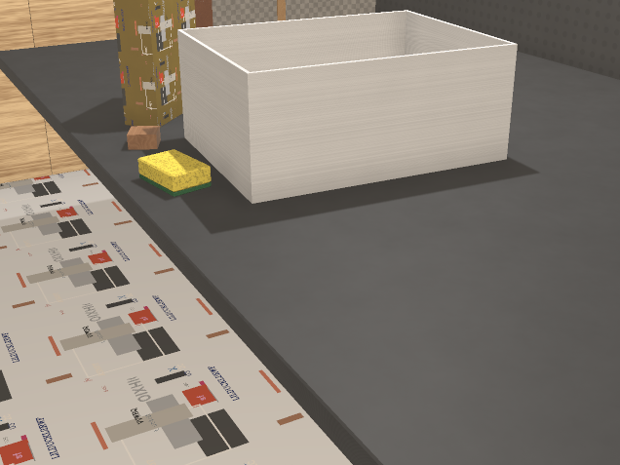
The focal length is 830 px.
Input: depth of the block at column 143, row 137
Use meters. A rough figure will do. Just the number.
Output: 1.3
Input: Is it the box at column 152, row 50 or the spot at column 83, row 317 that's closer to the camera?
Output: box at column 152, row 50
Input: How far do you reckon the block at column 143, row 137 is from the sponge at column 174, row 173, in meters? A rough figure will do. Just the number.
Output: 0.2
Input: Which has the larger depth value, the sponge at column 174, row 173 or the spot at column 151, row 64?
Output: spot at column 151, row 64
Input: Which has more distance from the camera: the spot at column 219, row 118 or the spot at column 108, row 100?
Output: spot at column 108, row 100
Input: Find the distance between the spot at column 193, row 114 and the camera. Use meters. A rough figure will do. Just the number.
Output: 1.3
